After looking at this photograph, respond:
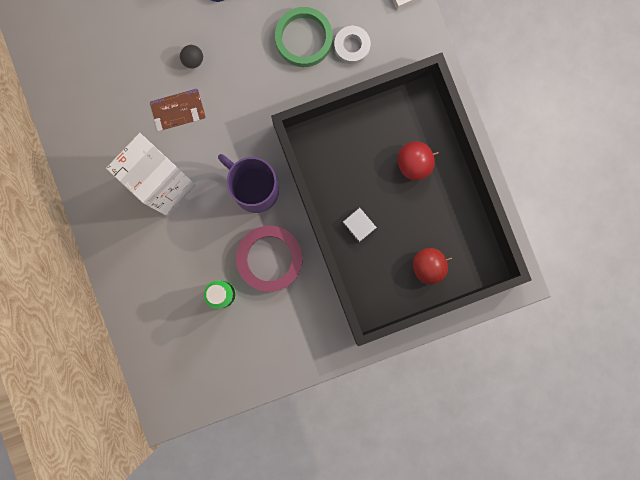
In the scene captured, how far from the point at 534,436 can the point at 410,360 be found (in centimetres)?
37.0

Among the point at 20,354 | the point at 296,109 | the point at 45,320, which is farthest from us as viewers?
the point at 296,109

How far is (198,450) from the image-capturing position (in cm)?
215.1

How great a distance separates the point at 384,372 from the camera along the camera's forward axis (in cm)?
216.7

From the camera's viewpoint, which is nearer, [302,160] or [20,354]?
[20,354]

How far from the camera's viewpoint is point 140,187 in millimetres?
1237

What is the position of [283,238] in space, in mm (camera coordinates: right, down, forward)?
(-61, -3, 1418)

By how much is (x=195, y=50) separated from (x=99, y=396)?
0.589 metres

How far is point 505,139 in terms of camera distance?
86.96 inches

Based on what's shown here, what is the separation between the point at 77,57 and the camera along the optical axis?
146.0 centimetres

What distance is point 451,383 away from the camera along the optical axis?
7.108ft

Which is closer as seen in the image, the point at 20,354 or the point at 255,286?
the point at 20,354

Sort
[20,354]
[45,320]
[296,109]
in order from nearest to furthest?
[20,354] < [45,320] < [296,109]

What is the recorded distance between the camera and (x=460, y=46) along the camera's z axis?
2224mm

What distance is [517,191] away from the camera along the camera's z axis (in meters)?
2.200

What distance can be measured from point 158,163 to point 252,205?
0.170 m

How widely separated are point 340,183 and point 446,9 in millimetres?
982

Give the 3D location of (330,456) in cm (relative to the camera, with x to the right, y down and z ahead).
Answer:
(2.7, 55.1, 215.2)

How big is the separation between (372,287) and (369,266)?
36 millimetres

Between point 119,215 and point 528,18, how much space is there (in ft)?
4.288

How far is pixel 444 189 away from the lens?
144.6 centimetres

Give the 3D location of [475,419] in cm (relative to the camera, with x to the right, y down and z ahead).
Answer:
(39.7, 45.8, 216.1)
